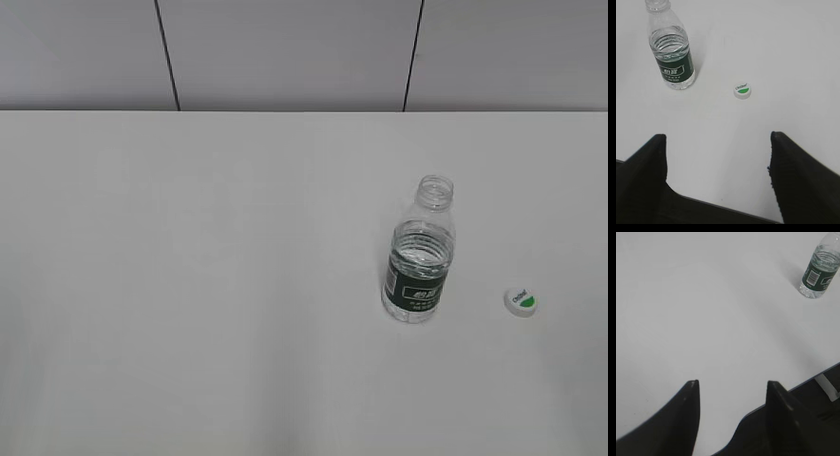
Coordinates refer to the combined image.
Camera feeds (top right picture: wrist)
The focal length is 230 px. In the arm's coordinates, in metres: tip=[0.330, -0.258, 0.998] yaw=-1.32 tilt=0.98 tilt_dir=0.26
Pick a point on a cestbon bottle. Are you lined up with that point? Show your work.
Cestbon bottle: pixel (669, 49)
Going straight down, the gripper lands at: (719, 210)
Offset right in the image ~ -0.070 m
Offset up in the image ~ 0.206 m
Image right, in the arm's axes = (cos(yaw), sin(yaw)) = (cos(-1.32), sin(-1.32)) = (0.248, -0.969)
Image up, in the arm's axes = (-sin(yaw), cos(yaw)) = (0.969, 0.248)
Move = offset right * image right + offset up * image up = -0.070 * (0.248, -0.969) + 0.206 * (0.969, 0.248) = (0.182, 0.119) m
New position = tip + move = (0.330, -0.258) + (0.182, 0.119) = (0.512, -0.139) m
Distance to move = sqrt(0.182**2 + 0.119**2) = 0.217 m
Lined up (within 0.02 m)? 0.217 >= 0.02, so no
